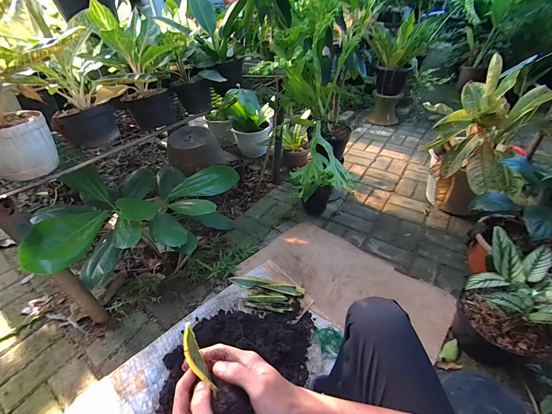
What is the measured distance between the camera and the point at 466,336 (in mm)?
800

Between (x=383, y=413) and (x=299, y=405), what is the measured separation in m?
0.109

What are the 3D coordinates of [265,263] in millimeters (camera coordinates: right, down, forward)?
(-44, 235, 1059)

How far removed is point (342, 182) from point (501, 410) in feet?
2.604

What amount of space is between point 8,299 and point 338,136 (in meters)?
1.568

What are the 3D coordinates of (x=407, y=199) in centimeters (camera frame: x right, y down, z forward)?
(75.3, -4.5, 145.6)

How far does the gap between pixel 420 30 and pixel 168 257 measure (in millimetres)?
2513

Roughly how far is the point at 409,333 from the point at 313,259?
0.681 meters

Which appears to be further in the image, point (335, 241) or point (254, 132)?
point (254, 132)

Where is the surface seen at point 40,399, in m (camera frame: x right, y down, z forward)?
(-0.709, 0.581, 0.766)

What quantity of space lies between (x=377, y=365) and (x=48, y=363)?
105.0cm

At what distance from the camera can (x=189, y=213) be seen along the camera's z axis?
0.878m

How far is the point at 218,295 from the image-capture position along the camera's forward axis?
0.984 metres

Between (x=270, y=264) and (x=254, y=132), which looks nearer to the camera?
(x=270, y=264)

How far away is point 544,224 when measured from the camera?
69.0 centimetres

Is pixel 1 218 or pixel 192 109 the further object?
pixel 192 109

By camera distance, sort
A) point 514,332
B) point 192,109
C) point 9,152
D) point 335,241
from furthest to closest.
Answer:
1. point 335,241
2. point 192,109
3. point 514,332
4. point 9,152

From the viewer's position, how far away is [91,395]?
73.8 centimetres

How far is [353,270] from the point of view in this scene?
1.050m

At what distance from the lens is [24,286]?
105.7 cm

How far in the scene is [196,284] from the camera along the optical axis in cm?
102.4

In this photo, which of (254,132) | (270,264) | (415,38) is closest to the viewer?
(270,264)

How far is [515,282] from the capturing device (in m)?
0.688
